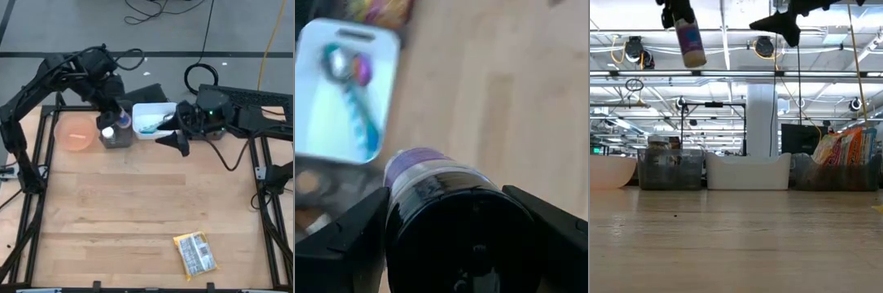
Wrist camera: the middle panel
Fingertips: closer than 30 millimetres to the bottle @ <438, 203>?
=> No
